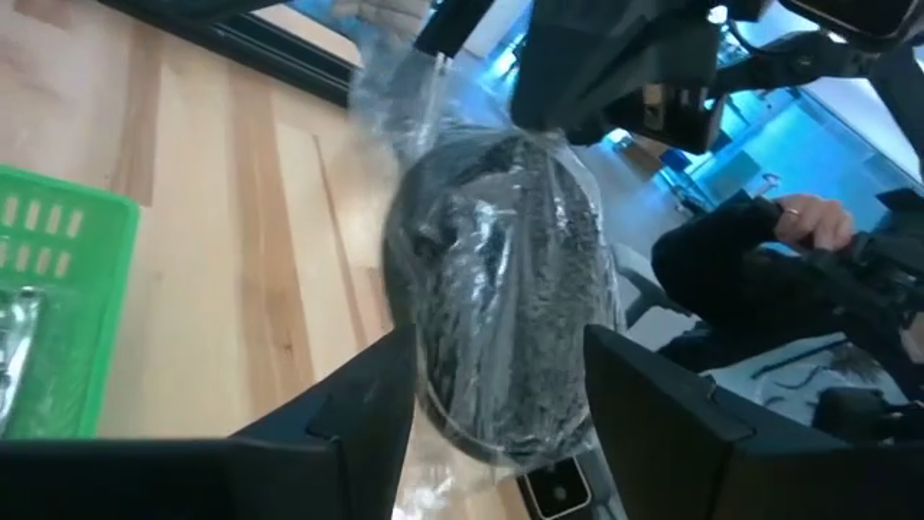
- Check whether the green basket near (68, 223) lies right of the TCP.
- no
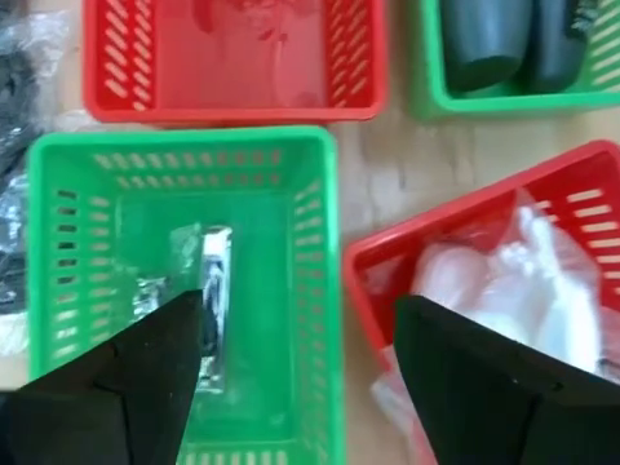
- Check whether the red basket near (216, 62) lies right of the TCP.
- no
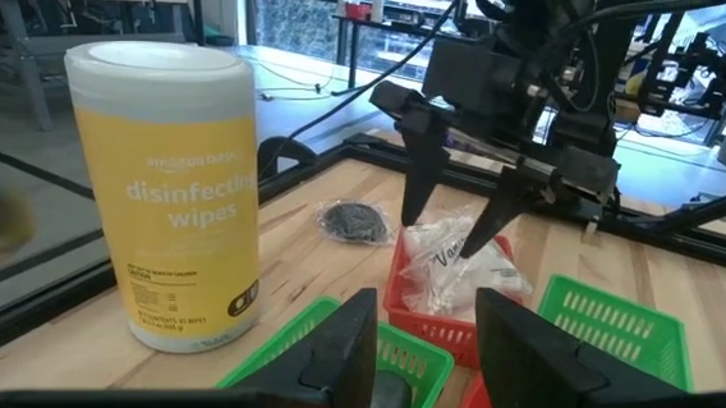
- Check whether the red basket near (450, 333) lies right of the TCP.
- yes
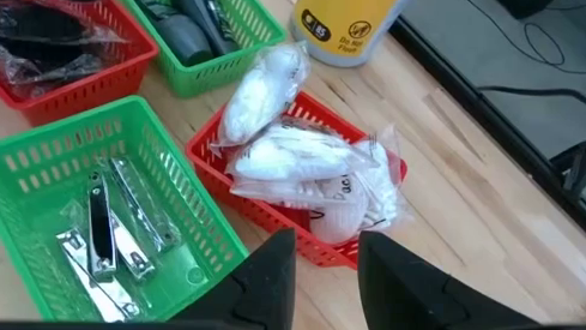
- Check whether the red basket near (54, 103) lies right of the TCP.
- no
